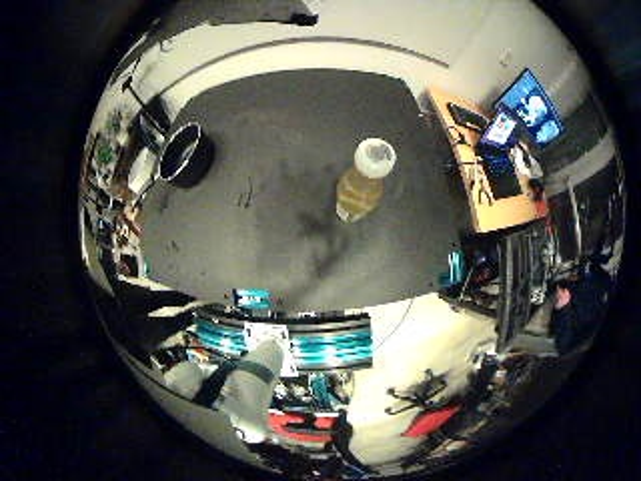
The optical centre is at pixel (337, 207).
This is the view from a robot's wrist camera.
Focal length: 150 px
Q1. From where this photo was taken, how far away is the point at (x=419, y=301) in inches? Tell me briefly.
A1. 39.9 inches.

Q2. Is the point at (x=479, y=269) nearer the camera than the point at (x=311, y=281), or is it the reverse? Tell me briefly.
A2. The point at (x=311, y=281) is closer to the camera.

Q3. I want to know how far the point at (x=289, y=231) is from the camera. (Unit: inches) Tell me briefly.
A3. Roughly 13.6 inches.

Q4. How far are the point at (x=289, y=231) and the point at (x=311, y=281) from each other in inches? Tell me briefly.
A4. It's about 4.9 inches.

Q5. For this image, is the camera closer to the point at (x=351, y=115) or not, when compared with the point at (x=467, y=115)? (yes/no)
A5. yes

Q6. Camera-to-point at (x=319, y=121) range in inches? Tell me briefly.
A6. Close to 18.3 inches.

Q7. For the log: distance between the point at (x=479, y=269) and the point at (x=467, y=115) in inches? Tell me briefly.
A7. About 46.9 inches.

